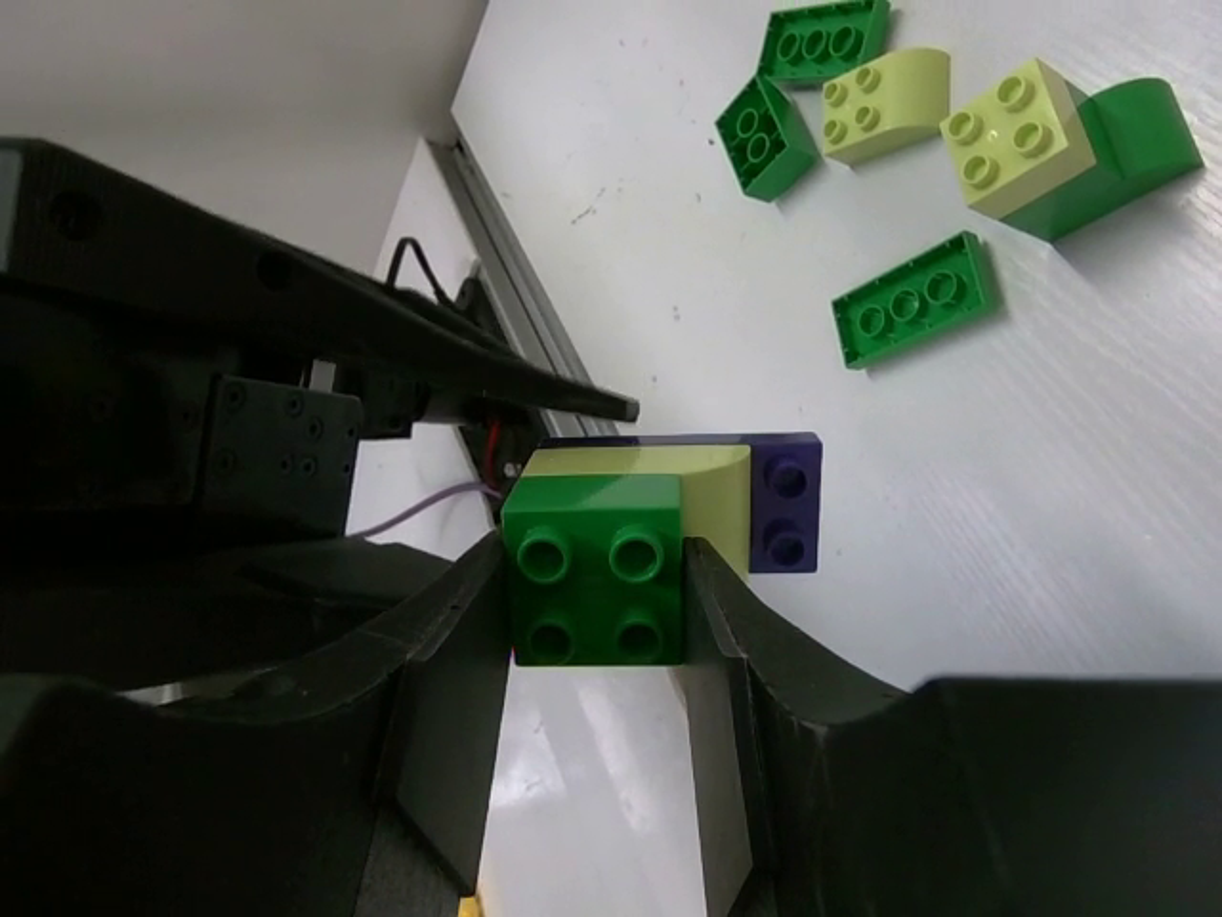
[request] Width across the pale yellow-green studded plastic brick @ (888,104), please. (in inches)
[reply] 1.4 inches
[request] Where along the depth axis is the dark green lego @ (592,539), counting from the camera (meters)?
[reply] 0.130 meters
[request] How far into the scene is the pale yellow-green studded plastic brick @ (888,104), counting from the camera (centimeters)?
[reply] 29.5 centimeters
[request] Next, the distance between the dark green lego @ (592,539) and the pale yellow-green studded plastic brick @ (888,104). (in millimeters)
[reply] 251 millimeters
